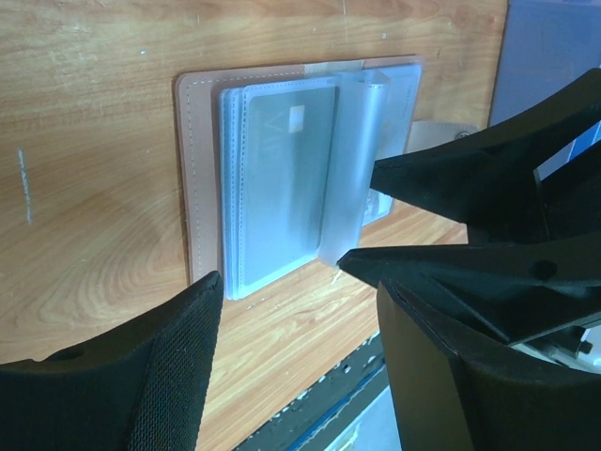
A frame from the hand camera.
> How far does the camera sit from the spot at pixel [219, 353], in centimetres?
Its depth is about 21.5 centimetres.
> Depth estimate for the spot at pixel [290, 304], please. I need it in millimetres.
248 millimetres or so.
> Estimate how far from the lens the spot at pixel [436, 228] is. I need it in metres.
The depth is 0.377 metres.
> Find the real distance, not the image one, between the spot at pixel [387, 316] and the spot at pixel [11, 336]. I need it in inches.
Roughly 4.8 inches in a straight line.
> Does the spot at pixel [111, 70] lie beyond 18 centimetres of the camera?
No
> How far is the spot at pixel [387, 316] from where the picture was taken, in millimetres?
That's 130 millimetres.
